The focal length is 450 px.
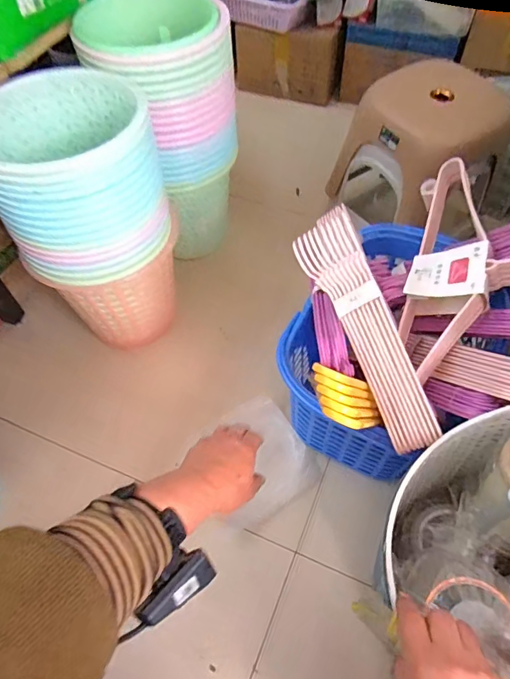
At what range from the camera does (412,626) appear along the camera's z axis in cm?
37.1

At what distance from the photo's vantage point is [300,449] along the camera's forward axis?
0.835 meters

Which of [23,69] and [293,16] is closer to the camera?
[23,69]

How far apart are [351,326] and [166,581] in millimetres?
362

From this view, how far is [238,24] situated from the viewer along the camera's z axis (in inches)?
55.37

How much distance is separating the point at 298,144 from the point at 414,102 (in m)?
0.523

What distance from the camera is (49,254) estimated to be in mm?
727

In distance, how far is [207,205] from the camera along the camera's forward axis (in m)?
1.014

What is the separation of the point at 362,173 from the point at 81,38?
0.693 m

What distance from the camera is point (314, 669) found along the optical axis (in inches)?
25.86

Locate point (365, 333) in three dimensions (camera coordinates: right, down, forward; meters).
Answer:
(0.140, -0.007, 0.576)

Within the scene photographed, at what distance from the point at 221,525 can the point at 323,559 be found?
0.178 meters

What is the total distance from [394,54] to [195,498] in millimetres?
1407

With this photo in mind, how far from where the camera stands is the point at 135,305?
849 mm

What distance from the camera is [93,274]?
0.768 meters

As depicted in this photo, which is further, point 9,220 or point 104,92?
point 104,92

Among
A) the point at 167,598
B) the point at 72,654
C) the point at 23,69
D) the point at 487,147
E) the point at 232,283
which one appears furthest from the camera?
the point at 232,283

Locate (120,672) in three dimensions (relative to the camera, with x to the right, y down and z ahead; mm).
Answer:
(-196, 487, 640)

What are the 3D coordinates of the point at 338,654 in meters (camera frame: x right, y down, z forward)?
(0.127, 0.476, 0.665)

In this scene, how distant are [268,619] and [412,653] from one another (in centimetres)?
40.2

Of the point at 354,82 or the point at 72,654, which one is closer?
the point at 72,654

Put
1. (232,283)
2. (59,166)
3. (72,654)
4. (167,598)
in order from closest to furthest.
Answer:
(72,654)
(167,598)
(59,166)
(232,283)

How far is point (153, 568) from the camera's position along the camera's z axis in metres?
0.337
